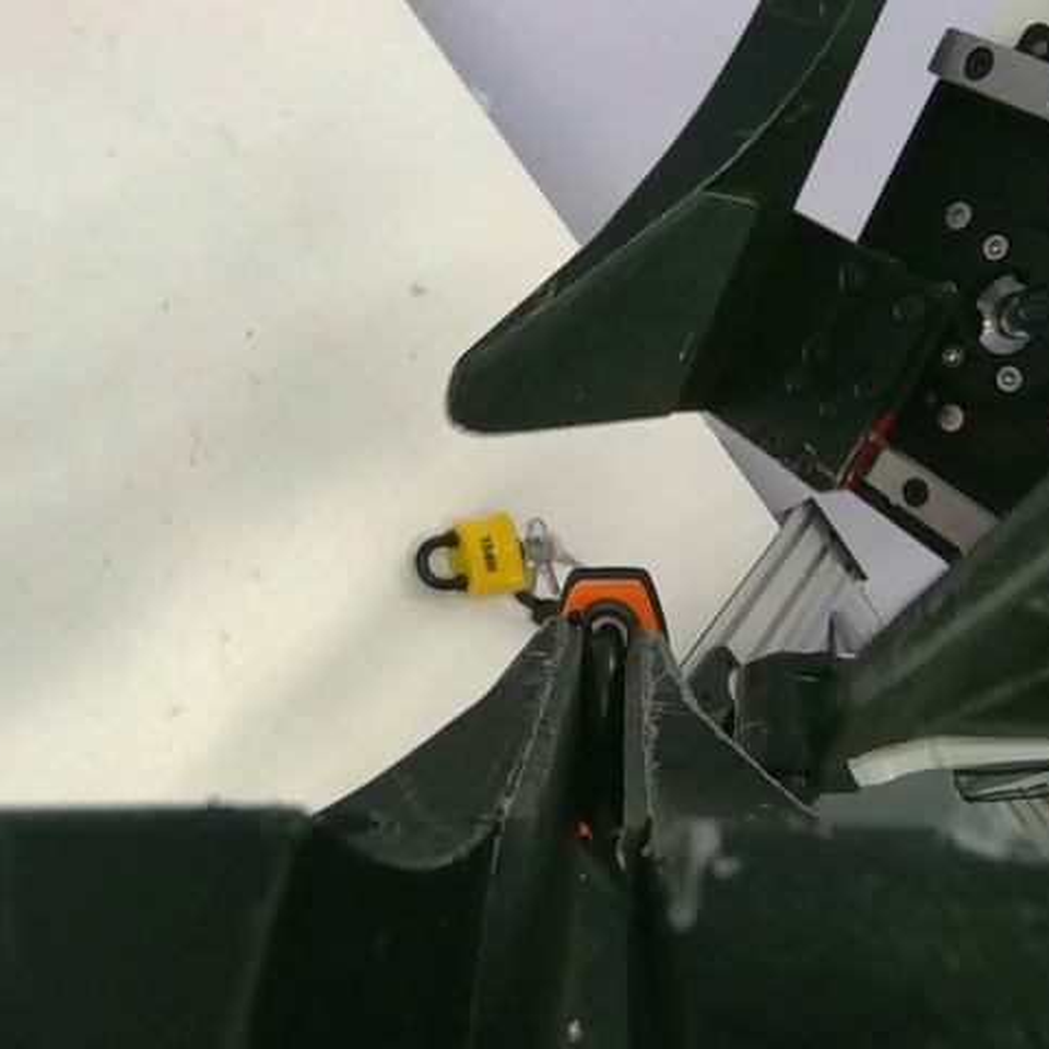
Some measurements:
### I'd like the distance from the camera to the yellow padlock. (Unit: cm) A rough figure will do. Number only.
56

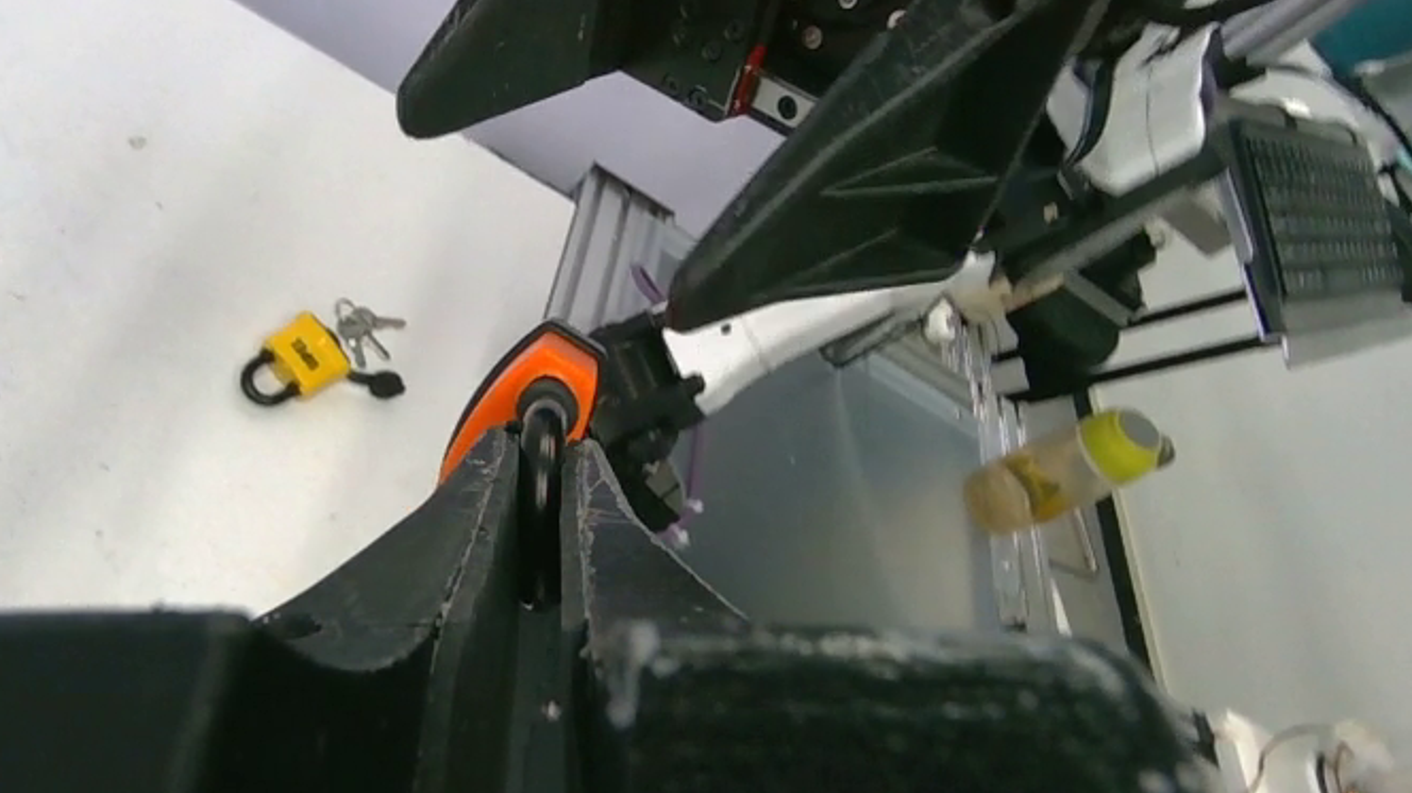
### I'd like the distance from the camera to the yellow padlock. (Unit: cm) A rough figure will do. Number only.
58

